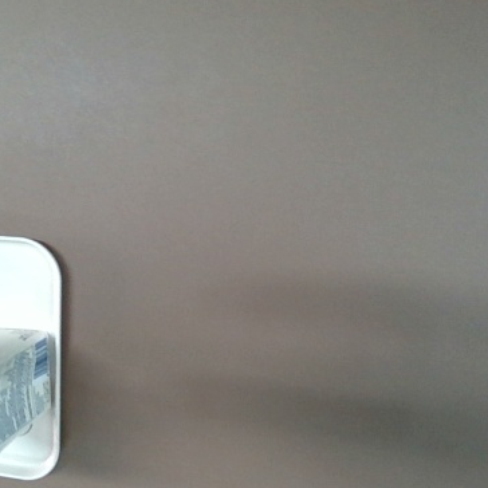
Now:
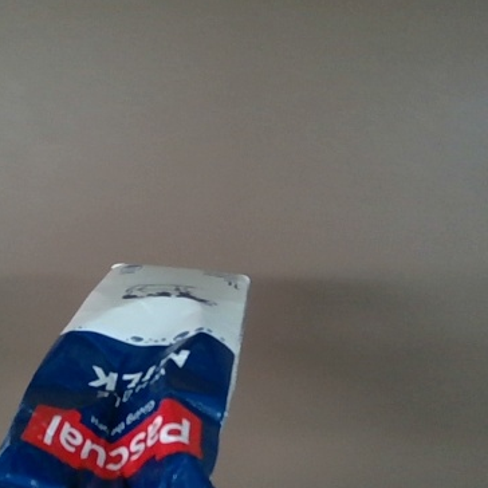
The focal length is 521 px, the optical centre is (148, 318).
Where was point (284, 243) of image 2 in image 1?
out of view
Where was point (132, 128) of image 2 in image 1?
[352, 142]
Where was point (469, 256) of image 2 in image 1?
out of view
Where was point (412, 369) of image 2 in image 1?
out of view
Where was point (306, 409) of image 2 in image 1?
out of view
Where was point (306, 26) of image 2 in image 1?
out of view
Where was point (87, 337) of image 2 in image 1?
moved
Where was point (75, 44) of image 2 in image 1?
[298, 31]
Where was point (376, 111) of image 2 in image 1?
out of view
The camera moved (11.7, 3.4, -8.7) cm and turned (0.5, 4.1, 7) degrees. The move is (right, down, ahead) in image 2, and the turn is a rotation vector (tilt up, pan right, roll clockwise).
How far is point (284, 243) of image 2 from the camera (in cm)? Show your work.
Match in image 1: out of view, so can't triangulate
Depth by eye ≈ 47.9 cm
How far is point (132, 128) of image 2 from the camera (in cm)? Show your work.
Match in image 1: (352, 142)
Lens distortion: small
Without the rotation = (352, 142) rotated by (-0.5, -4.1, -7) degrees = (288, 130)
Parallax in x = 288 - 132 = 156 px
Pixels from centre = 288 - 148 = 140 px
Depth = (focal length · move right - pixels from centre · move ahead) / parallax = (521 · 11.7 - 140 · (-8.7)) / 156 = (6095.7 - (-1218)) / 156 = 7313.7 / 156 = 46.9 cm
